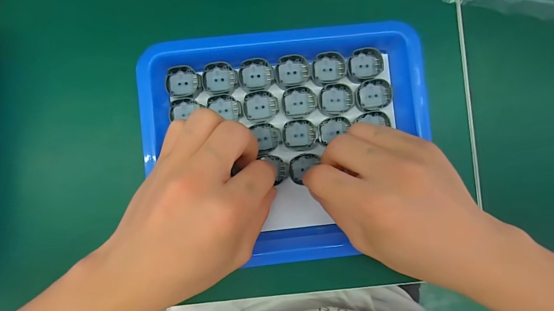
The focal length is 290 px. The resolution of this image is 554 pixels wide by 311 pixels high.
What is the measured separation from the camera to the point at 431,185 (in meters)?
0.160

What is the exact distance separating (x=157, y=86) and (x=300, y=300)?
273 millimetres

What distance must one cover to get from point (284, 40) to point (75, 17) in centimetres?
24.1

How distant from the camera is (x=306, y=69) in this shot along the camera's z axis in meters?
0.233

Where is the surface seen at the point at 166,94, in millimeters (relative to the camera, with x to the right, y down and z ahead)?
(-88, -49, 229)

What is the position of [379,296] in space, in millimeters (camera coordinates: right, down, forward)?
(128, 176, 356)

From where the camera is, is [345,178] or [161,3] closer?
[345,178]

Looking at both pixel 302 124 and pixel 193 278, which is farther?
pixel 302 124

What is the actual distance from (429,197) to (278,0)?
444 millimetres

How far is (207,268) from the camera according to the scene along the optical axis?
0.512 feet

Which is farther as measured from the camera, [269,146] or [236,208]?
[269,146]

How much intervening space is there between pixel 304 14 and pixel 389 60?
1.020 feet

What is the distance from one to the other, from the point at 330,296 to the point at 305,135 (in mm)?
205

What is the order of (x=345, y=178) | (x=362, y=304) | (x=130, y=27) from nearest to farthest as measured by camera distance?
(x=345, y=178)
(x=362, y=304)
(x=130, y=27)

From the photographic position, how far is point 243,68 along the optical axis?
0.232 m

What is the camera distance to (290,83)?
0.763 ft

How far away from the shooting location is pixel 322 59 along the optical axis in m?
0.234

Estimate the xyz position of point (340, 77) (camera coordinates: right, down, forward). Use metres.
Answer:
(0.052, -0.064, 0.235)

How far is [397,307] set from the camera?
0.338 m

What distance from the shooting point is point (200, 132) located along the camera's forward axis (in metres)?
0.167

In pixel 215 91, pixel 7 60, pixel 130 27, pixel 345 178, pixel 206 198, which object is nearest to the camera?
pixel 206 198

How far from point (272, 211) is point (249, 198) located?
0.086 metres

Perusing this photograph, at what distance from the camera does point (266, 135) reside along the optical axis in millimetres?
232
